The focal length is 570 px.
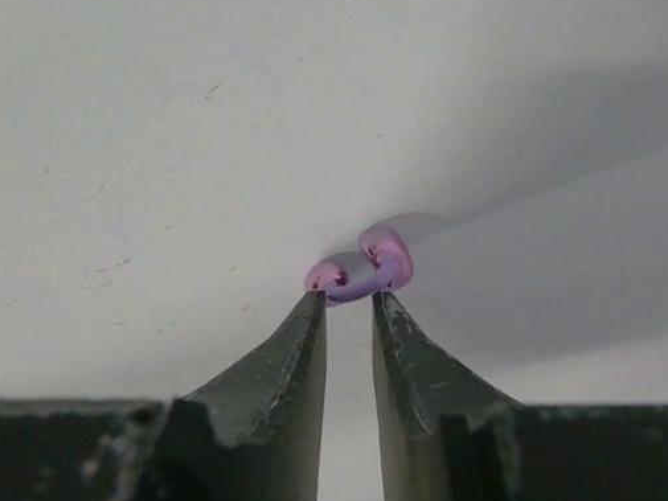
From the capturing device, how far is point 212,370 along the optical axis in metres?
0.170

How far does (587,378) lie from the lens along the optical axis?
219 millimetres

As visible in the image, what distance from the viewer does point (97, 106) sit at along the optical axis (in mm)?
125

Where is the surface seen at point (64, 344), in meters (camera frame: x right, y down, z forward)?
(-0.072, 0.025, 0.153)

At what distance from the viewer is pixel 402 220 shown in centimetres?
16.0

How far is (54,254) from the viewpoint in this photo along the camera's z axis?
14.0 centimetres

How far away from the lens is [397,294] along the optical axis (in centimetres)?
17.3

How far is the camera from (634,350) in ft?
0.715

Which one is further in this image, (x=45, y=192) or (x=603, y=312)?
(x=603, y=312)

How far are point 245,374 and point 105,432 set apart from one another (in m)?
0.057

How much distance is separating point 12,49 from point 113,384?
3.64 inches

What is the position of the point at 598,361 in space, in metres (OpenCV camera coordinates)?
(0.101, 0.042, 0.215)

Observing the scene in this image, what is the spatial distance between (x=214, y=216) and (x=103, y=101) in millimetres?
37

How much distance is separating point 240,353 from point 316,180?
5.8 centimetres

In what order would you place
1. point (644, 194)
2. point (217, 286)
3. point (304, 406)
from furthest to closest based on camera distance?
1. point (644, 194)
2. point (217, 286)
3. point (304, 406)

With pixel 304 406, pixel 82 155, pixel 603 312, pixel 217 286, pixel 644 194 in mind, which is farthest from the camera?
pixel 603 312

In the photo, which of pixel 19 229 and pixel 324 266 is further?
pixel 324 266

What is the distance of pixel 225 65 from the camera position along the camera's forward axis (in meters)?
0.127

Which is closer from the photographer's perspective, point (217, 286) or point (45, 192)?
point (45, 192)

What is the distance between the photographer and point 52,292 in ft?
0.475

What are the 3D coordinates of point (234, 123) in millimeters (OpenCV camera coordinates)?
(-23, -30, 134)

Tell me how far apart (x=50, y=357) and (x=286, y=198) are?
0.076 m
